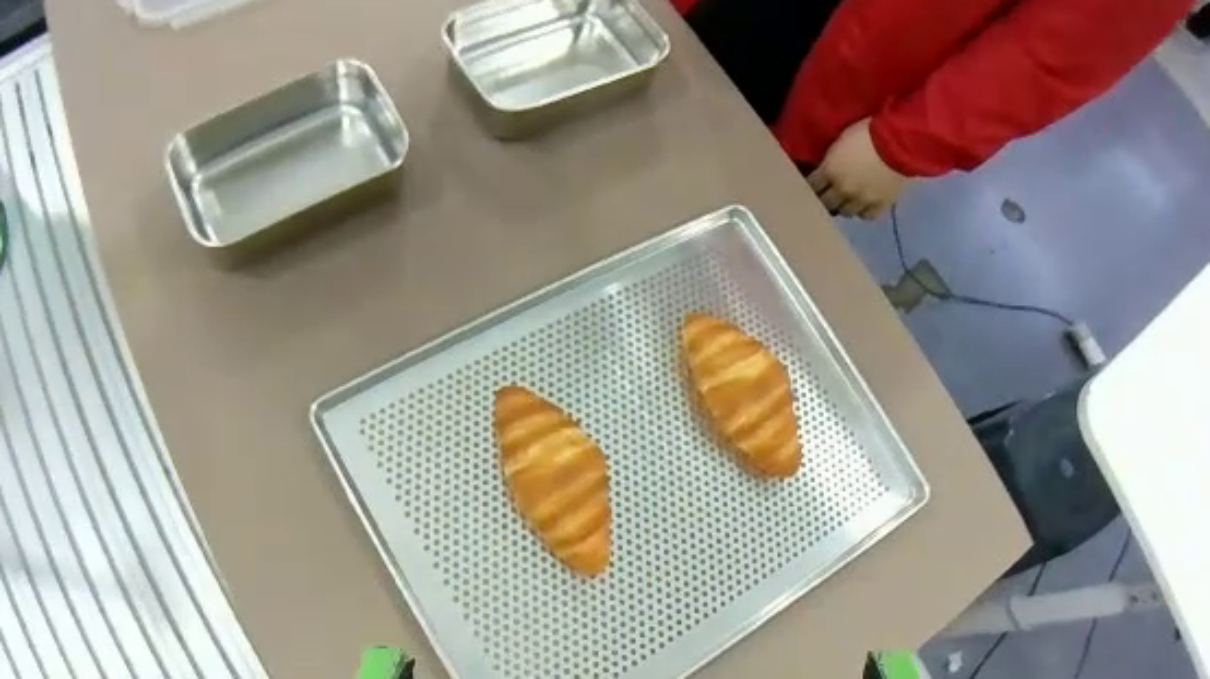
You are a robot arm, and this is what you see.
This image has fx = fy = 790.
[request] When carrying the golden croissant-shaped bread at pixel (555, 466) past obstacles, does the arm need less clearance than with the perforated metal tray at pixel (555, 651)?
[reply] yes
[request] After setting the jaws for the golden croissant-shaped bread at pixel (555, 466) and then reaching for the perforated metal tray at pixel (555, 651), is the jaw gap too wide or too narrow?
[reply] too narrow
